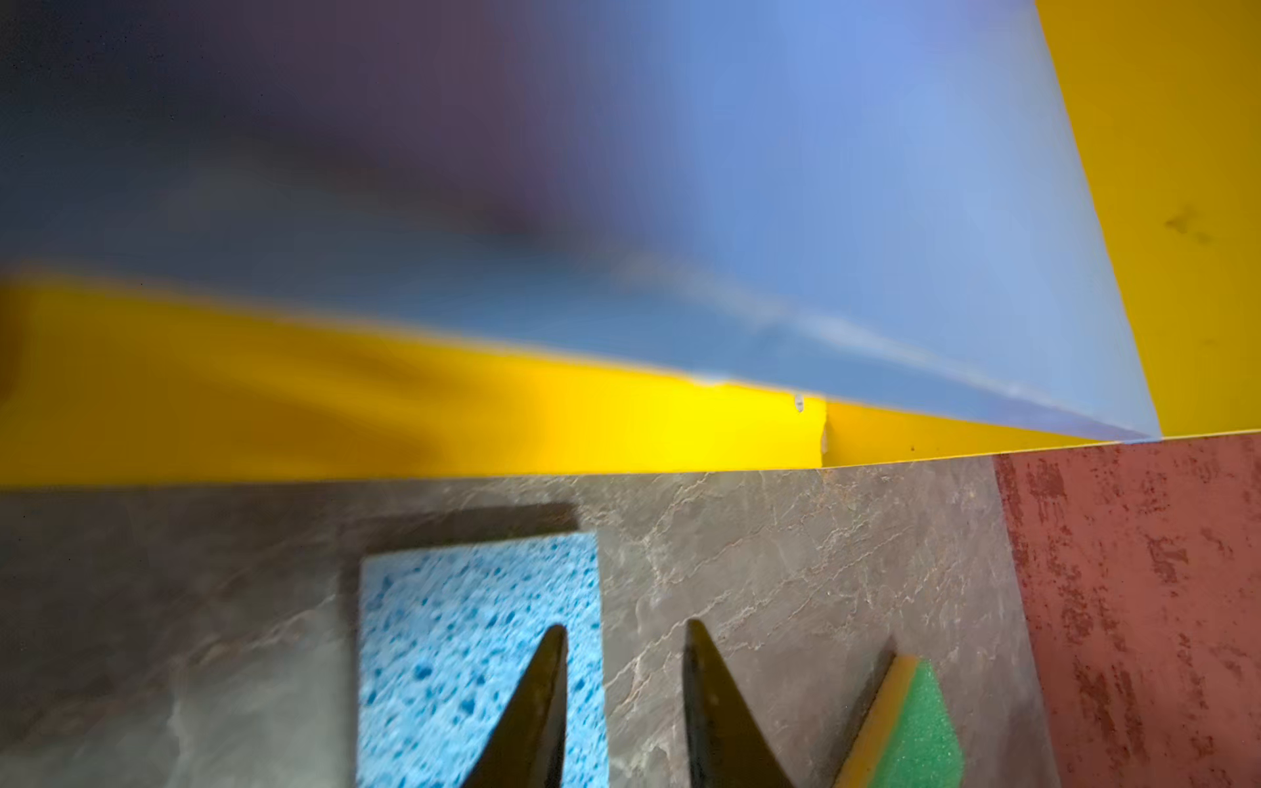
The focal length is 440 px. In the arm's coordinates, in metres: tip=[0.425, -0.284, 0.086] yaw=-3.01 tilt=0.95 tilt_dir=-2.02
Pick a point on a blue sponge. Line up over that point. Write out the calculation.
Blue sponge: at (457, 609)
Spot straight below the gripper: (512, 604)
Error right in the image ≈ -0.017 m
Error up in the image ≈ 0.000 m
Image right, in the arm's axes = (cos(yaw), sin(yaw)) = (cos(-3.01), sin(-3.01)) = (-0.991, -0.131)
Image up, in the arm's axes = (-sin(yaw), cos(yaw)) = (0.131, -0.991)
Move = error right × image right + error up × image up = -0.017 × (-0.991, -0.131) + 0.000 × (0.131, -0.991) = (0.017, 0.002) m
Goal = tip + move = (0.425, -0.284) + (0.017, 0.002) = (0.442, -0.282) m
Length of the move = √(0.017² + 0.002²) = 0.017 m
Lined up before the move (within 0.02 m)? 0.017 < 0.02, so yes
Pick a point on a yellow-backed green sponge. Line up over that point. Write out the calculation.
Yellow-backed green sponge: at (904, 753)
Spot straight below the gripper: (512, 604)
Error right in the image ≈ 0.236 m
Error up in the image ≈ -0.095 m
Image right, in the arm's axes = (cos(yaw), sin(yaw)) = (cos(-3.01), sin(-3.01)) = (-0.991, -0.131)
Image up, in the arm's axes = (-sin(yaw), cos(yaw)) = (0.131, -0.991)
Move = error right × image right + error up × image up = 0.236 × (-0.991, -0.131) + (-0.095) × (0.131, -0.991) = (-0.246, 0.063) m
Goal = tip + move = (0.425, -0.284) + (-0.246, 0.063) = (0.179, -0.221) m
Length of the move = √((-0.246)² + 0.063²) = 0.254 m
Lined up before the move (within 0.02 m)? 0.254 ≥ 0.02, so no
